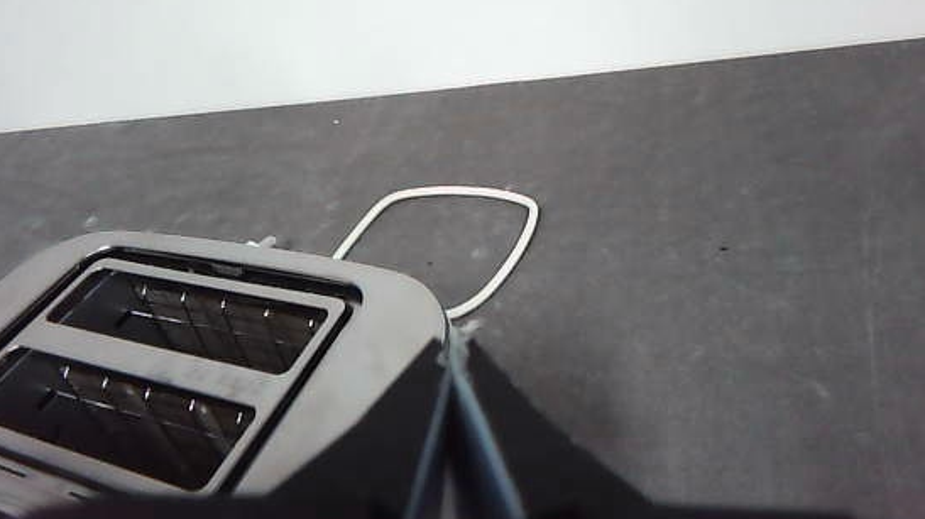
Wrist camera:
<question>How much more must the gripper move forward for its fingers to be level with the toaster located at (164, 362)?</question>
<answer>Looks like 15.4 cm.</answer>
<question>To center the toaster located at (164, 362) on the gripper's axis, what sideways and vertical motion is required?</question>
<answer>It's 12.3 cm left and 10.1 cm down in the gripper's frame.</answer>
